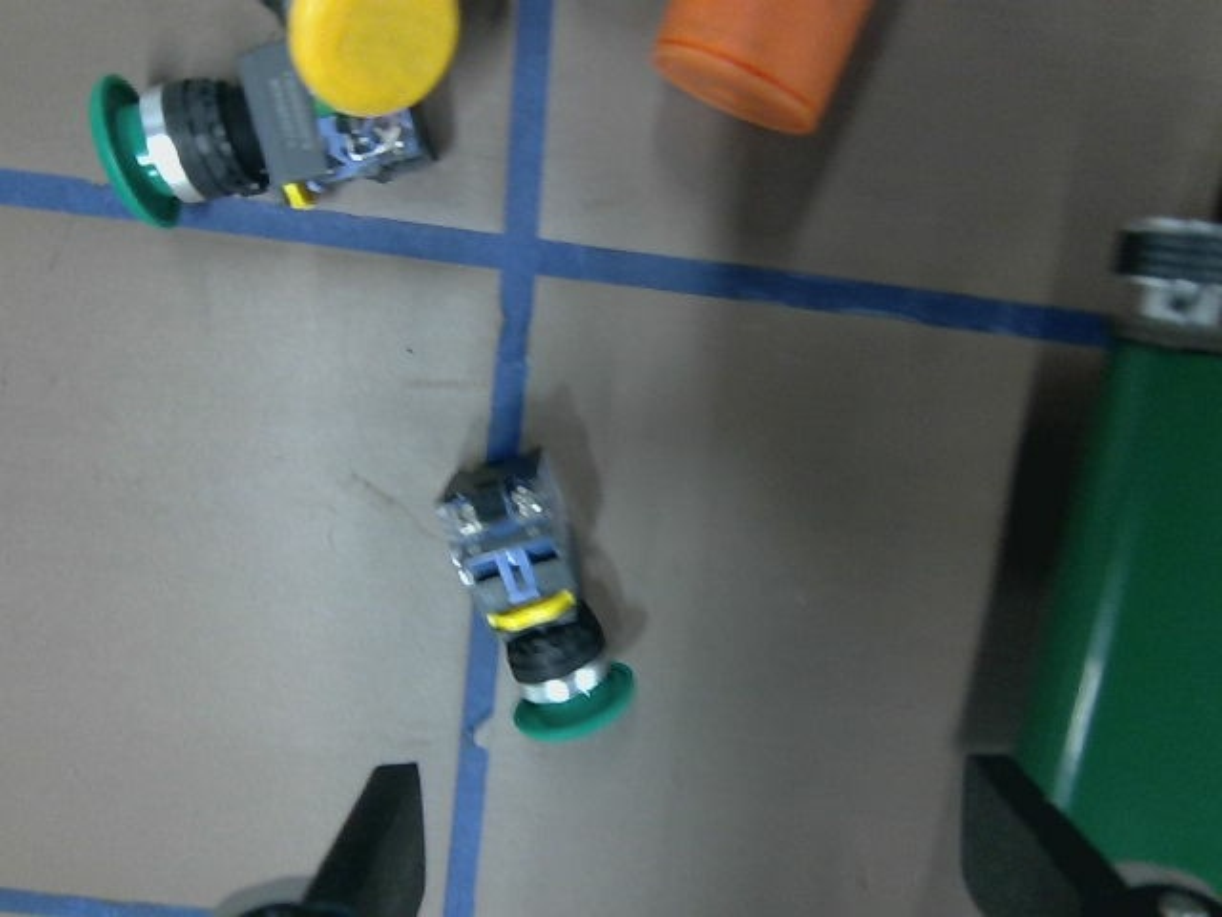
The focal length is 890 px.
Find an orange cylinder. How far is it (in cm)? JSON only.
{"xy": [766, 62], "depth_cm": 20.9}
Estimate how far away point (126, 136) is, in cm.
21.8
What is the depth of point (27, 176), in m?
0.24
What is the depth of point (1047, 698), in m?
0.22
